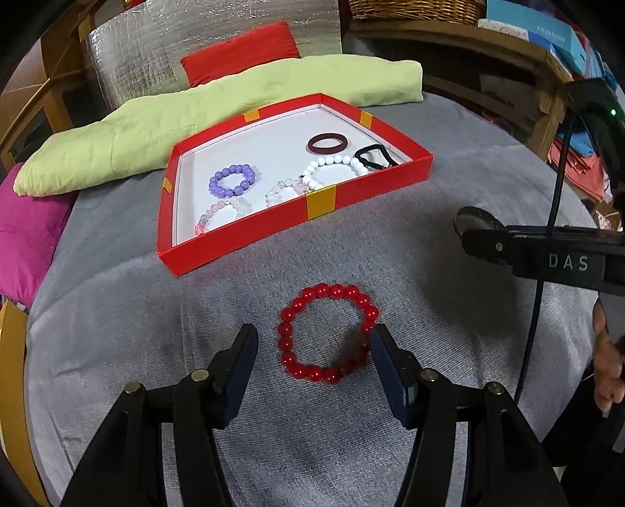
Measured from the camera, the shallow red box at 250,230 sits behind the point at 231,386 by 10.5 cm.
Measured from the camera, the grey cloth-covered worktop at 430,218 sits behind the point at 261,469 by 8.8 cm.
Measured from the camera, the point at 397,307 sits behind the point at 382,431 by 3.8 cm.
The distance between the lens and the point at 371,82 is 34.1 cm.
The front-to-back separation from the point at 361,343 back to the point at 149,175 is 18.5 cm.
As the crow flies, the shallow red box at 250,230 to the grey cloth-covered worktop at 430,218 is 15.0 cm.
